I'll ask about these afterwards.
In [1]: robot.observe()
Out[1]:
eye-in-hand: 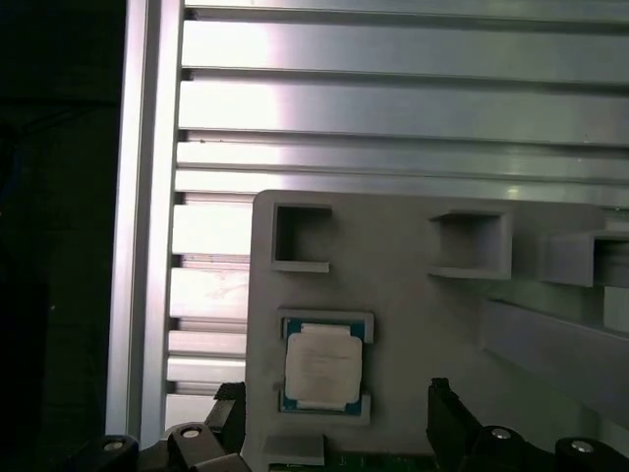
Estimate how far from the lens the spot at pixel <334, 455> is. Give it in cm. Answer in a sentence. The camera sees the spot at pixel <334, 455> at a depth of 22.9 cm.
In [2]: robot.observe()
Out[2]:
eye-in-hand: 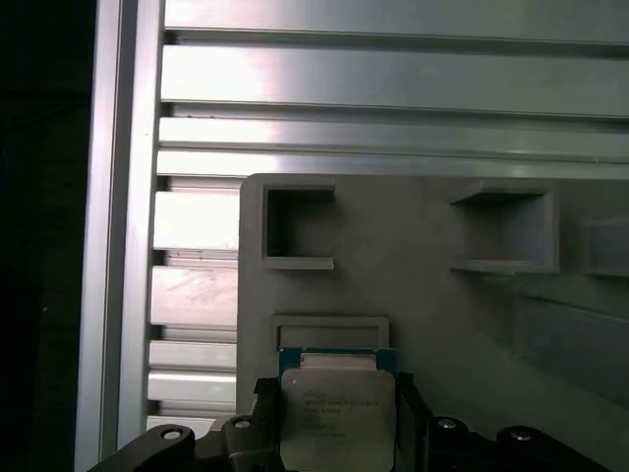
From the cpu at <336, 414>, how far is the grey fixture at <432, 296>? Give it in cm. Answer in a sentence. The grey fixture at <432, 296> lies at a distance from the cpu at <336, 414> of about 8.4 cm.
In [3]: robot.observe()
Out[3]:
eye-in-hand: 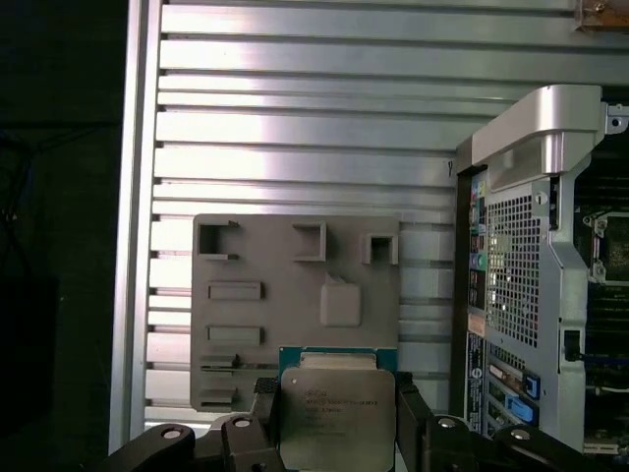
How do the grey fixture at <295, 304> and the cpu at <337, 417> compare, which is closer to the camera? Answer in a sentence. Looking at the grey fixture at <295, 304> and the cpu at <337, 417>, the camera sits closer to the cpu.
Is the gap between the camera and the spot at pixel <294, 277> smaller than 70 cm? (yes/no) Yes
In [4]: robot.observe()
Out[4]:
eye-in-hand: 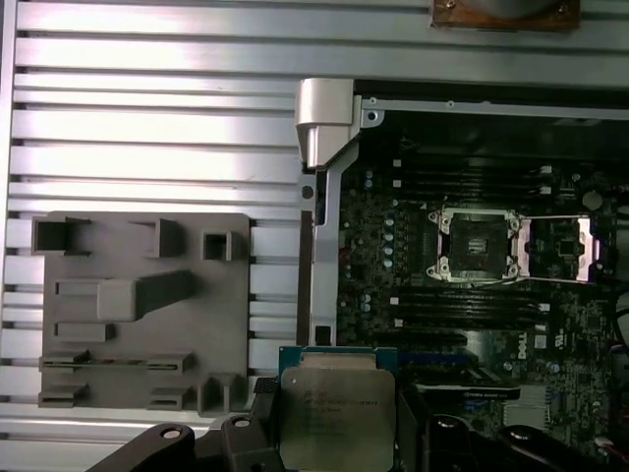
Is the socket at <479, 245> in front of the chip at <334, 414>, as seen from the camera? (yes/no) No
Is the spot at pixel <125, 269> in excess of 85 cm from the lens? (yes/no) No
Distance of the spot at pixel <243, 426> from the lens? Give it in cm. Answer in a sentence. The depth of the spot at pixel <243, 426> is 10.6 cm.
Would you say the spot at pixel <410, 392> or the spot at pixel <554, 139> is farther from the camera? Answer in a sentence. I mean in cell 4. Ranking the spot at pixel <410, 392> and the spot at pixel <554, 139> by depth, the farther comes out as the spot at pixel <554, 139>.
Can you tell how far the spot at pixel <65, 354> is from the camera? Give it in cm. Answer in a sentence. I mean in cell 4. Judging by eye, the spot at pixel <65, 354> is 39.7 cm from the camera.
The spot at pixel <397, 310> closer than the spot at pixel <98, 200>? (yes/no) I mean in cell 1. Yes
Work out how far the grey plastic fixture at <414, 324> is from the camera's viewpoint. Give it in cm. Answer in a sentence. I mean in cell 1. The grey plastic fixture at <414, 324> lies at roughly 23.7 cm from the camera.
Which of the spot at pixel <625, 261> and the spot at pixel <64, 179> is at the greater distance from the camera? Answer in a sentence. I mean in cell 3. Between the spot at pixel <625, 261> and the spot at pixel <64, 179>, the more distant from the lens is the spot at pixel <64, 179>.
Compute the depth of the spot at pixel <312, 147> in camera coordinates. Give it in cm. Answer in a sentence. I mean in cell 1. The spot at pixel <312, 147> has a depth from the camera of 24.8 cm.
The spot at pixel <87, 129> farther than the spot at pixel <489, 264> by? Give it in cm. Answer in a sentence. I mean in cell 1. The spot at pixel <87, 129> is more remote from the camera than the spot at pixel <489, 264> by 88.1 cm.
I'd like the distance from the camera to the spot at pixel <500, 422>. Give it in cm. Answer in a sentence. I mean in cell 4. Along the camera's viewing axis, the spot at pixel <500, 422> is 39.2 cm out.
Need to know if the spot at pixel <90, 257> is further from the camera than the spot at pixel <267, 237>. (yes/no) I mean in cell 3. Yes
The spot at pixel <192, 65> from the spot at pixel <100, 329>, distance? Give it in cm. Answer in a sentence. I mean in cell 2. Measured point to point, the spot at pixel <192, 65> and the spot at pixel <100, 329> are 15.1 cm apart.
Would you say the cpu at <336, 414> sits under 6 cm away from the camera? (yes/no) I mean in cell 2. No
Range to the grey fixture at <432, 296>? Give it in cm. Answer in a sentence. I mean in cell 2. Relative to the camera, the grey fixture at <432, 296> sits at a depth of 19.9 cm.
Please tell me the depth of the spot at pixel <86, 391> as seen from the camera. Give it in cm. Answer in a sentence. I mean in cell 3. The camera sees the spot at pixel <86, 391> at a depth of 124.9 cm.
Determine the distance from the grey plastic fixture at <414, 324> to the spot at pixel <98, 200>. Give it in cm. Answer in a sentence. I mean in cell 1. Going straight from the grey plastic fixture at <414, 324> to the spot at pixel <98, 200> covers 109.1 cm.
